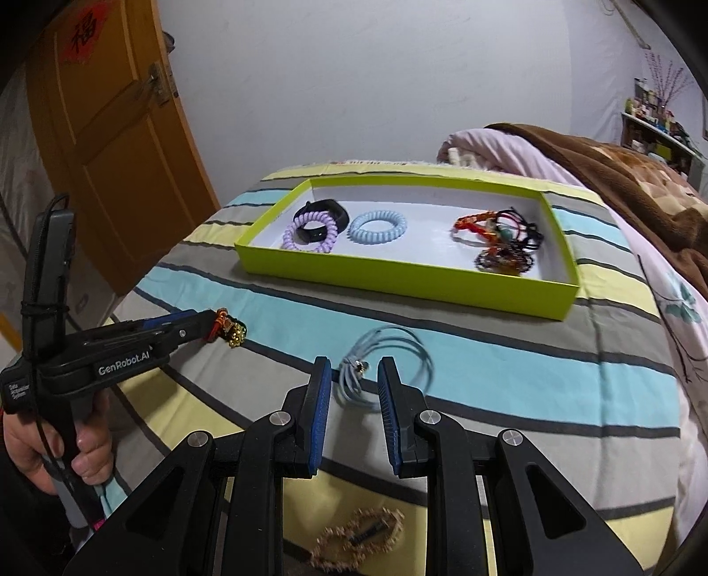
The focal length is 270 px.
Q: Depth to the spot at (431, 450), please. Give it in mm. Just the number.
A: 68
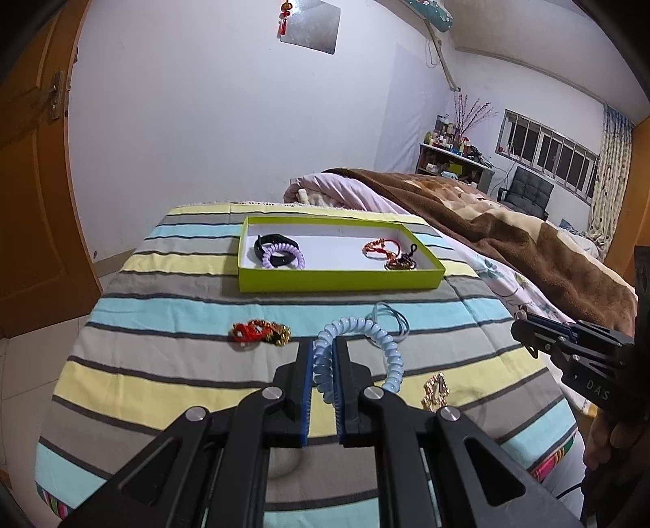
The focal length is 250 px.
Q: Depth to the spot at (173, 371), please. Give it in mm. Just the number.
A: 183
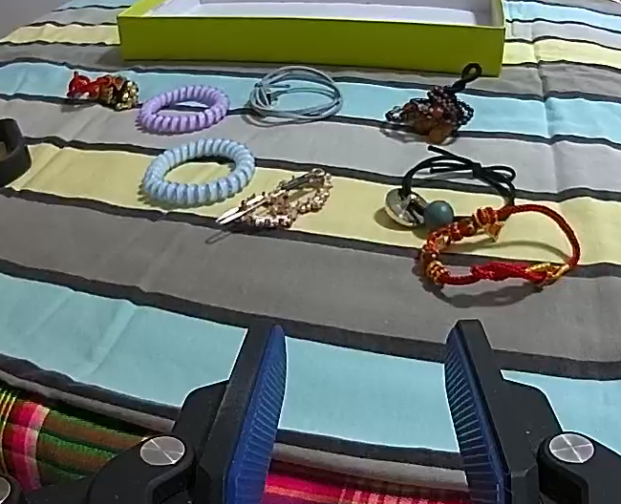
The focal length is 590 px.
Q: Depth to the spot at (516, 374), please. Give it in mm. Just the number.
A: 182
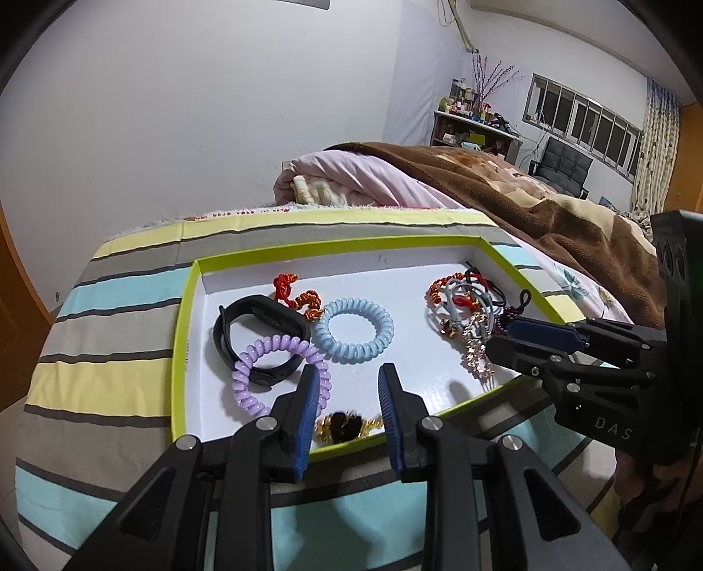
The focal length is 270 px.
Q: Depth to the spot at (333, 139), please. Give it in mm. Just the number.
A: 1327
